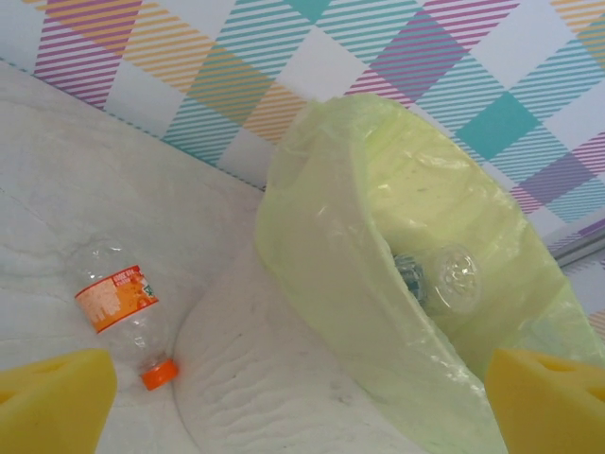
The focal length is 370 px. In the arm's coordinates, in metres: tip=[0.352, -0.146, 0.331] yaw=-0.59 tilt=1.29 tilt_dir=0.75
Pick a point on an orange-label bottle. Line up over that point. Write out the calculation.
Orange-label bottle: at (123, 293)
Spot straight below the gripper: below the image
Error right in the image ~ -0.008 m
Error up in the image ~ 0.152 m
Image right, in the arm's axes = (cos(yaw), sin(yaw)) = (cos(-0.59), sin(-0.59)) = (0.831, -0.556)
Image up, in the arm's axes = (-sin(yaw), cos(yaw)) = (0.556, 0.831)
Move = error right * image right + error up * image up = -0.008 * (0.831, -0.556) + 0.152 * (0.556, 0.831) = (0.078, 0.131) m
Target = tip + move = (0.352, -0.146) + (0.078, 0.131) = (0.430, -0.015) m
Length of the move = sqrt(0.078**2 + 0.131**2) = 0.152 m
Lined up already (within 0.02 m)? 0.152 >= 0.02, so no
